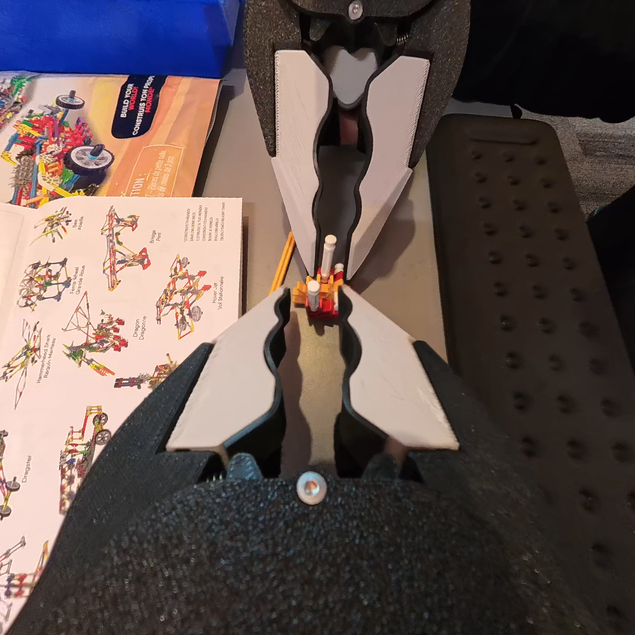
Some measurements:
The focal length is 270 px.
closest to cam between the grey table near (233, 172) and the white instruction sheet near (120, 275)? the white instruction sheet
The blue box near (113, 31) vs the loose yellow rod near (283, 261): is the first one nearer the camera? no
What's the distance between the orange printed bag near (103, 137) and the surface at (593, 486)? around 38.6cm
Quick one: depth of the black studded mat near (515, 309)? around 16.0cm
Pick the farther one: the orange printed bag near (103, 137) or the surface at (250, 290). the orange printed bag near (103, 137)
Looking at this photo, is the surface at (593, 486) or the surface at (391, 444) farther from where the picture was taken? the surface at (593, 486)
